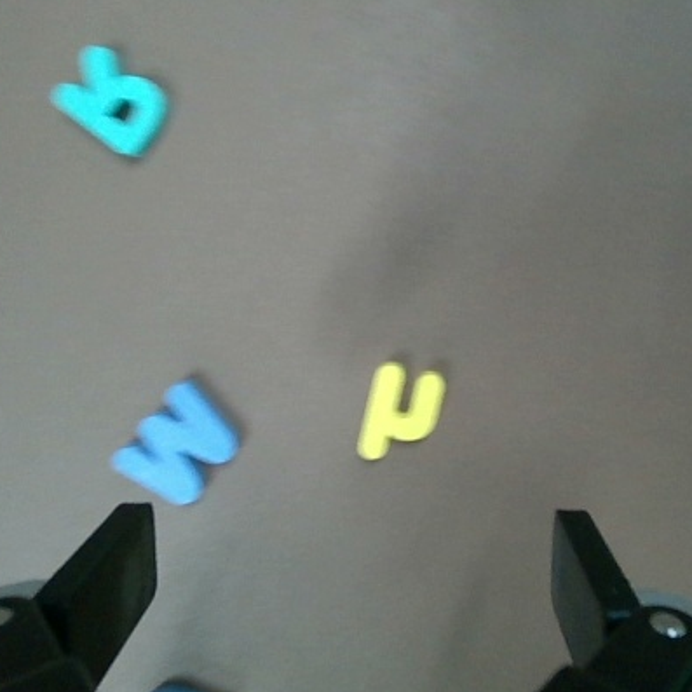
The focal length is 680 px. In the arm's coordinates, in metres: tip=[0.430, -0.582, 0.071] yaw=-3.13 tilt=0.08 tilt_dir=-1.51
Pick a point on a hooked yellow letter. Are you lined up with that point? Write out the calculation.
Hooked yellow letter: at (386, 422)
Going straight down, the gripper lands at: (370, 460)
Gap right in the image ≈ 0.005 m
Gap up in the image ≈ 0.014 m
Image right, in the arm's axes = (cos(yaw), sin(yaw)) = (cos(-3.13), sin(-3.13)) = (-1.000, -0.012)
Image up, in the arm's axes = (-sin(yaw), cos(yaw)) = (0.012, -1.000)
Move = gap right · image right + gap up · image up = 0.005 · (-1.000, -0.012) + 0.014 · (0.012, -1.000) = (-0.005, -0.014) m
Goal = tip + move = (0.430, -0.582) + (-0.005, -0.014) = (0.425, -0.596) m
Distance to move = √((-0.005)² + (-0.014)²) = 0.015 m
Lined up (within 0.02 m)? 0.015 < 0.02, so yes
